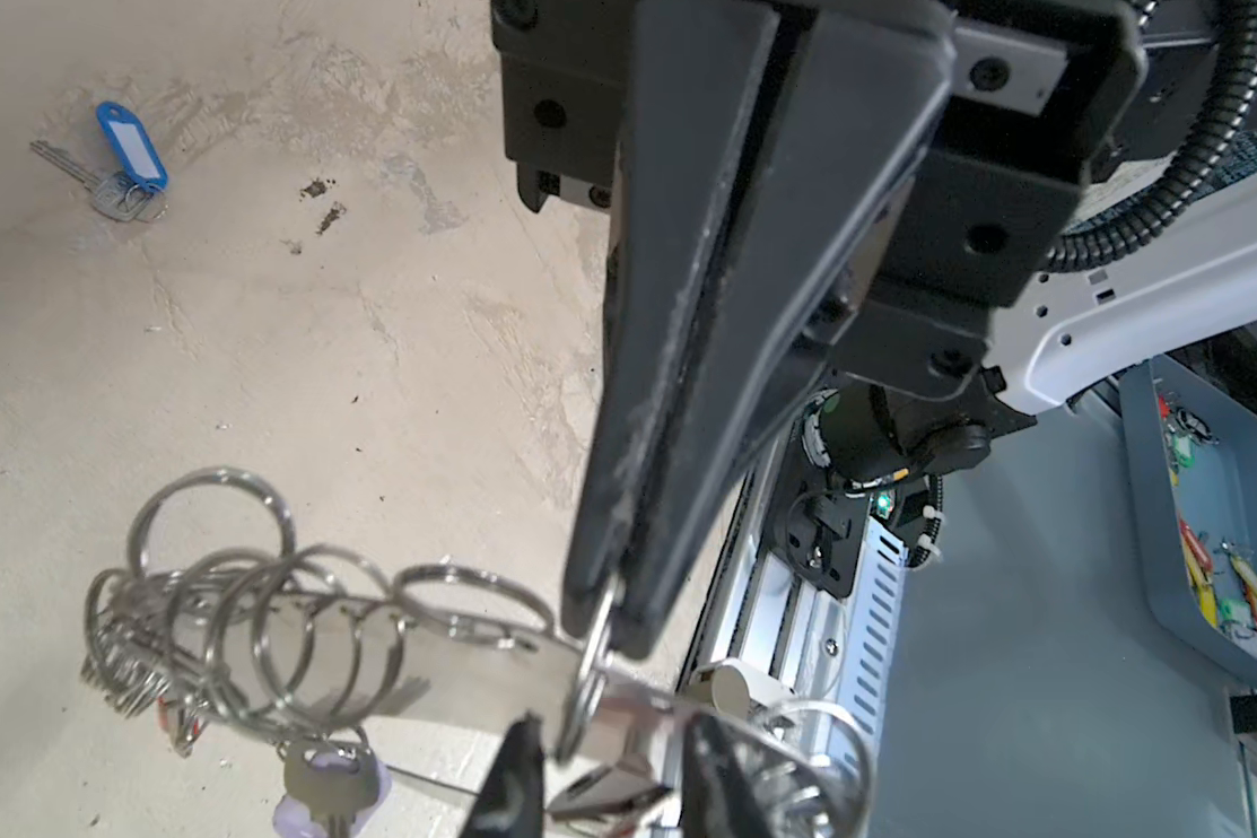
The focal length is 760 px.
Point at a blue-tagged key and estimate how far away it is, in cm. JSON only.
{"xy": [123, 131], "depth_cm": 37.4}
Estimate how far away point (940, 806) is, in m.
0.47
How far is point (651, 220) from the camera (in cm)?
9.5
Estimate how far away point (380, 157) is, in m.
0.46
